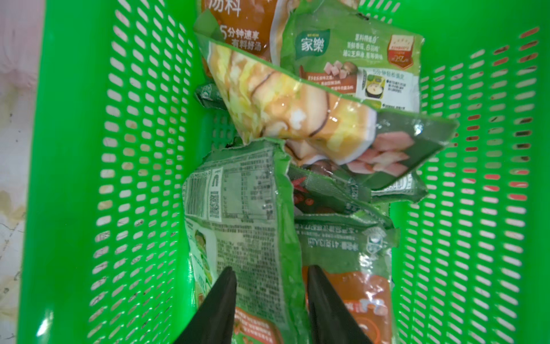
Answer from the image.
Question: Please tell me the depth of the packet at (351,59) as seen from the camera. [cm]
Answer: Around 15.5cm.

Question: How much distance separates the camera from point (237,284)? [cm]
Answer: Around 10.7cm.

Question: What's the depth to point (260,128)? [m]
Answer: Around 0.107m.

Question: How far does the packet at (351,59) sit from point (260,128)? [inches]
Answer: Around 4.1in.

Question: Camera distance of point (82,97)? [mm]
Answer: Around 82mm.

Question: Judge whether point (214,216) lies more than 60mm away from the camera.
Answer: Yep.

